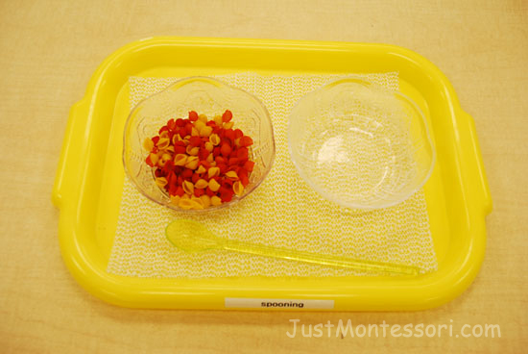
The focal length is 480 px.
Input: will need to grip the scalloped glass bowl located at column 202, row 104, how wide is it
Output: 12.6 centimeters
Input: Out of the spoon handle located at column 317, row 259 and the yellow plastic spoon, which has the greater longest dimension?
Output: the yellow plastic spoon
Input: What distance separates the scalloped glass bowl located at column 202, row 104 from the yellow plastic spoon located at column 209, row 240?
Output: 12.4 centimeters
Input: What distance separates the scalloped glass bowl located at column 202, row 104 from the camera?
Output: 42.2 centimeters
